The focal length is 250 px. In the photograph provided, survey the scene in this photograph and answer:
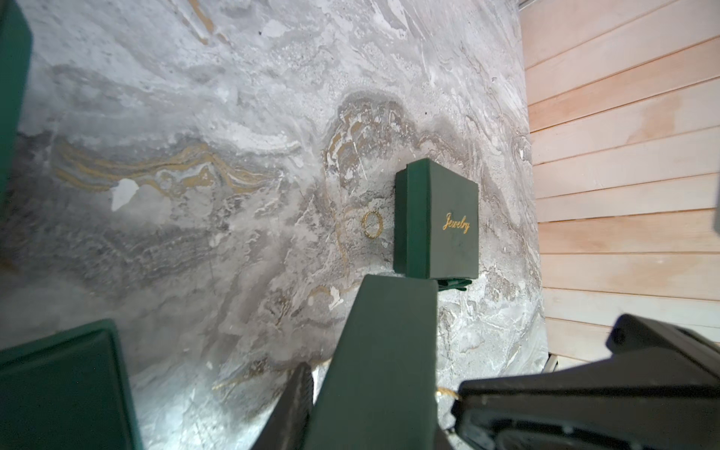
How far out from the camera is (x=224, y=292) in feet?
0.403

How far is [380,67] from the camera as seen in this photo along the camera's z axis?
20.7 centimetres

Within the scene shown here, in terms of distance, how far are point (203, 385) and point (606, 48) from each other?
716mm

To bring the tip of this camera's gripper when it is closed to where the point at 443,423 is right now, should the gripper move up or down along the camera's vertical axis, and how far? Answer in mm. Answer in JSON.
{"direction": "down", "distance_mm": 123}

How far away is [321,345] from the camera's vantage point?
158 mm

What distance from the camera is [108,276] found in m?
0.097

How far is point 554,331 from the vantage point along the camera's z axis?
0.557 m

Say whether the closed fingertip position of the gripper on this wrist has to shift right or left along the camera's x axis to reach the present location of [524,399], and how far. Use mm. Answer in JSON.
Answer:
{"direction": "right", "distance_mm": 60}

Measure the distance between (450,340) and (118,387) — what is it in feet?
0.844

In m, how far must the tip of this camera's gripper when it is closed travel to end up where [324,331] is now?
0.068

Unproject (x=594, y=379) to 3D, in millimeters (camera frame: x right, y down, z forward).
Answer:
(85, 49, 89)

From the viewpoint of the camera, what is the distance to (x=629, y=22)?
0.425 metres

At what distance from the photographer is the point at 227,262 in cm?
12.5

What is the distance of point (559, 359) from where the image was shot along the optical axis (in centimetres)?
55.8

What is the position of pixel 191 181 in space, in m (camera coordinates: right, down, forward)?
(-0.074, -0.021, 0.116)

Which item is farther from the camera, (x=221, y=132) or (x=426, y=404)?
(x=221, y=132)

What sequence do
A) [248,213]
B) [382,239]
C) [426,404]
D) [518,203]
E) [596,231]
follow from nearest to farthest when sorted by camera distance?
[426,404]
[248,213]
[382,239]
[518,203]
[596,231]

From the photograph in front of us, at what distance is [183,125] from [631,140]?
66.0 centimetres

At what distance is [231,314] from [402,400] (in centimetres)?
9.0

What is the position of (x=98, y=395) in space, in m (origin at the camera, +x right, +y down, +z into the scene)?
(-0.082, 0.050, 0.081)

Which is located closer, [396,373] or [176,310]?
[396,373]

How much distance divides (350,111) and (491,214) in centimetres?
26.0

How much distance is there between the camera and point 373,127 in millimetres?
198

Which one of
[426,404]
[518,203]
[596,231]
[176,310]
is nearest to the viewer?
[426,404]

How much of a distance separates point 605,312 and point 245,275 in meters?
0.673

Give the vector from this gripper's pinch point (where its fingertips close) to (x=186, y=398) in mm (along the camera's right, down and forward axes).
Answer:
(-73, 19, 15)
